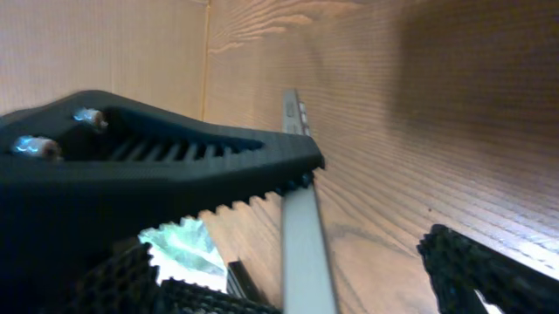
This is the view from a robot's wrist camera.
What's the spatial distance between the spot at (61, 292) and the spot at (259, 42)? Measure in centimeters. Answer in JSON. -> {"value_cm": 41.5}
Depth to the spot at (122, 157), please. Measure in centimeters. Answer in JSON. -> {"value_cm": 8.0}
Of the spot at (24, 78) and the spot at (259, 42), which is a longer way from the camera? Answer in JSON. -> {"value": "spot at (24, 78)"}
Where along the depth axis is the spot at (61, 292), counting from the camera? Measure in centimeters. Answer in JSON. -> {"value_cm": 6.3}
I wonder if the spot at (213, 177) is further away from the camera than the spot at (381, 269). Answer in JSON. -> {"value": false}
